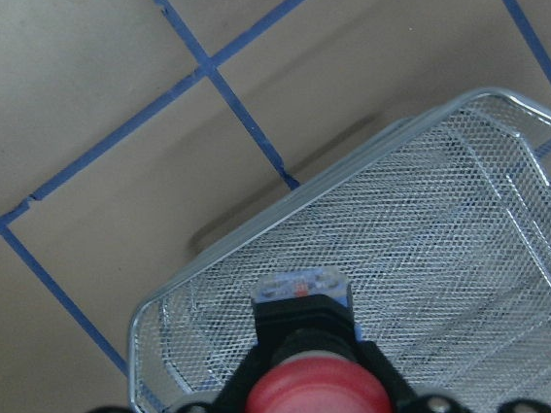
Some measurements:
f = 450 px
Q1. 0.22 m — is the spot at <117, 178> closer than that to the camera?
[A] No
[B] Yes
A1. A

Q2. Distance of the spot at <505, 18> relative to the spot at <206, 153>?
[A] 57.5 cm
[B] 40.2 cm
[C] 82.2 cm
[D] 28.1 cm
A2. D

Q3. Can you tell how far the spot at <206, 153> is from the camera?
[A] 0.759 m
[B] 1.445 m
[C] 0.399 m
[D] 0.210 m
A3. C

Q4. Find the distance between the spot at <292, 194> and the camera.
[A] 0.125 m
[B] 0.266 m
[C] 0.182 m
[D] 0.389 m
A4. D

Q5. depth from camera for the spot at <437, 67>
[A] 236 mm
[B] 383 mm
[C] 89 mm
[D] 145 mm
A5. B

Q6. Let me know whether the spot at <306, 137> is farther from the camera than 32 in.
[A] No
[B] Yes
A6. A

